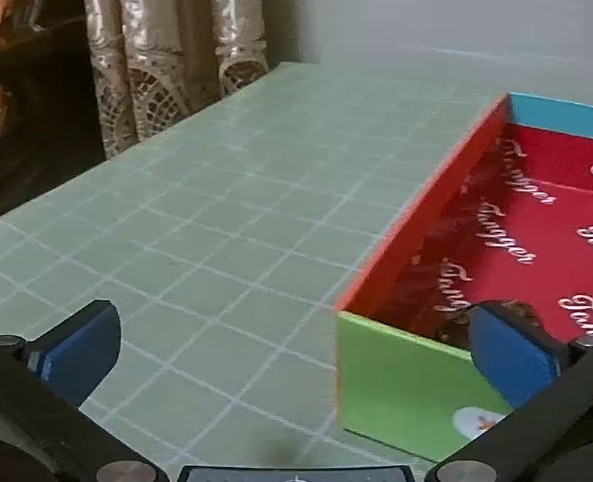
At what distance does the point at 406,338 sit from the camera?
0.546 ft

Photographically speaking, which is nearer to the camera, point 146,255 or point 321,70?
point 146,255

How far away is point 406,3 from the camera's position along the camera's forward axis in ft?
1.953

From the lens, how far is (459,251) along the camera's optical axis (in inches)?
11.81

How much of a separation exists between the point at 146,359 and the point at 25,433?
18.0 cm

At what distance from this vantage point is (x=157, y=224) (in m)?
0.345

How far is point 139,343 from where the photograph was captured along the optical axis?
257mm

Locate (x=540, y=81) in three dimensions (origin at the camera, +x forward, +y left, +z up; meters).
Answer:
(0.553, -0.257, 0.162)

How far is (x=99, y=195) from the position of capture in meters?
0.381

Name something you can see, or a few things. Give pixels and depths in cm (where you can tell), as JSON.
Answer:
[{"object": "colourful cardboard box", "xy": [406, 377], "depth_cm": 17.5}, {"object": "dark brown fruit", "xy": [452, 327]}]

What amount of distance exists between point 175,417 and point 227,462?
1.23 inches

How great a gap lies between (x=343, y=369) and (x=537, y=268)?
5.70 inches

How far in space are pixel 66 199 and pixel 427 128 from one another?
0.917ft

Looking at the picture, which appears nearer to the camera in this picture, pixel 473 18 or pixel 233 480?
pixel 233 480

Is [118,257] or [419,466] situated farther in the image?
[118,257]

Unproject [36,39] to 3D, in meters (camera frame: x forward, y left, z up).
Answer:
(0.625, 0.319, 0.237)

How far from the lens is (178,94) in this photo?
0.644m

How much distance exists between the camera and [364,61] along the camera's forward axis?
0.658m
